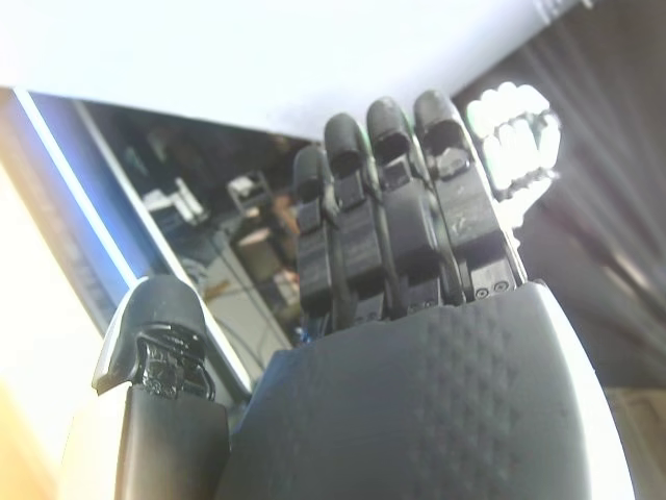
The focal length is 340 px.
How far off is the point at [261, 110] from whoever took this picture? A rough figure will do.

43 centimeters.

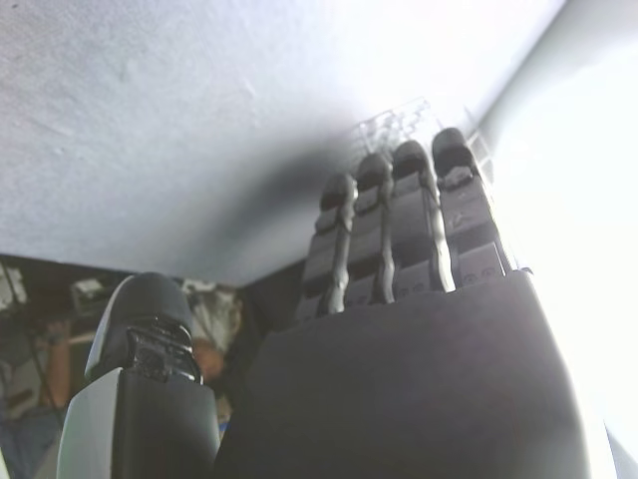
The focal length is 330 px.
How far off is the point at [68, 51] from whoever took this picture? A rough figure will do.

16 centimeters.

